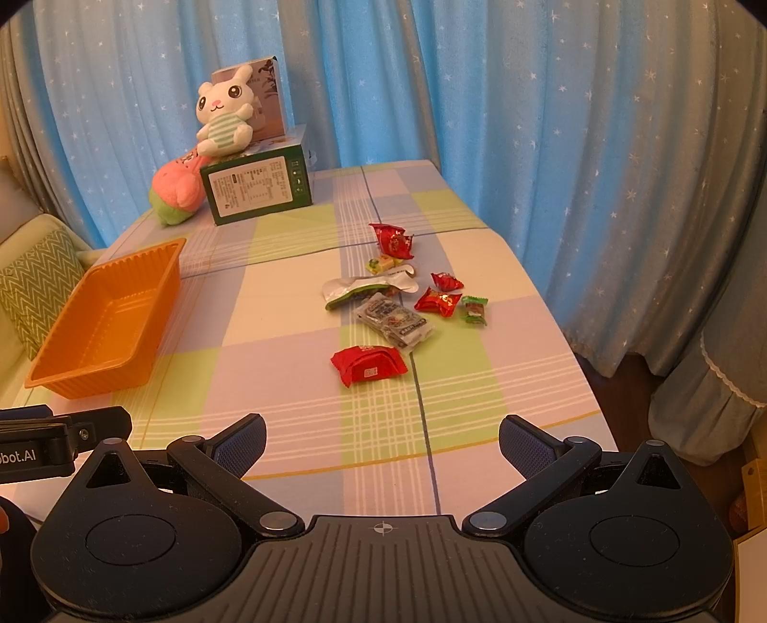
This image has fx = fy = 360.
1. Which border of the frame, right or left, lies furthest from the orange bin at [99, 347]?
Right.
2. Which half, bottom or top, does the white rabbit plush occupy after the frame is given a three-quarter turn anticlockwise?
Top.
3. If I'm looking into the lens and want the larger red packet at [358, 364] moved next to the white rabbit plush, do I move it to my left or right?
Right.
4. Which way, right or left, is the correct direction to pan the camera to centre the orange bin at [99, 347]?
Left.
5. If a grayscale depth render shows close things white and distant things black, which would be whiter, the white rabbit plush or the larger red packet at [358, 364]?
The larger red packet.
